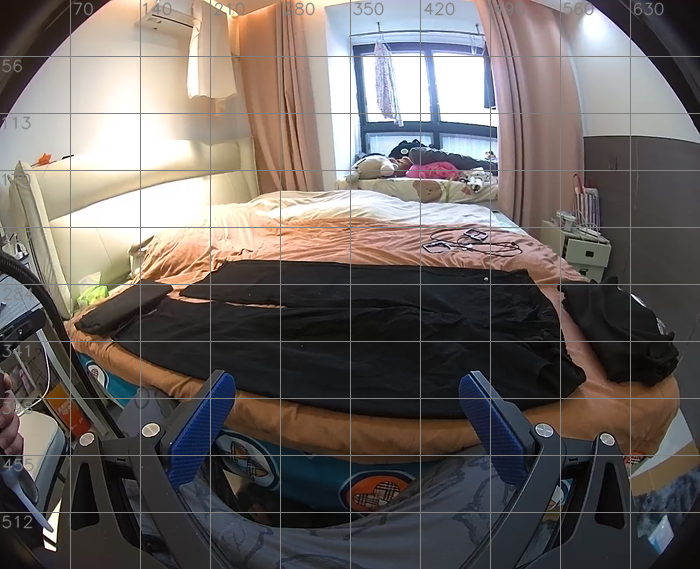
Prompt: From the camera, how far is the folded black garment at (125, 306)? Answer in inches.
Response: Roughly 16.6 inches.

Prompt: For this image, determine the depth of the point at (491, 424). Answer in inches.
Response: Roughly 3.2 inches.

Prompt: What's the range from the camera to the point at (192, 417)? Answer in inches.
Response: Roughly 2.9 inches.

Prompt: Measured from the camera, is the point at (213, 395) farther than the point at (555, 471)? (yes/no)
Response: Yes.

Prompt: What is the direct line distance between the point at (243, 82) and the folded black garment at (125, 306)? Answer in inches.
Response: Roughly 55.8 inches.

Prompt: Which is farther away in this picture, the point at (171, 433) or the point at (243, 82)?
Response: The point at (243, 82).

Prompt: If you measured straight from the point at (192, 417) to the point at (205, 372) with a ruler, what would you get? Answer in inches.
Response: Roughly 10.1 inches.

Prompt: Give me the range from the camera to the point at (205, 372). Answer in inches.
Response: Roughly 11.6 inches.

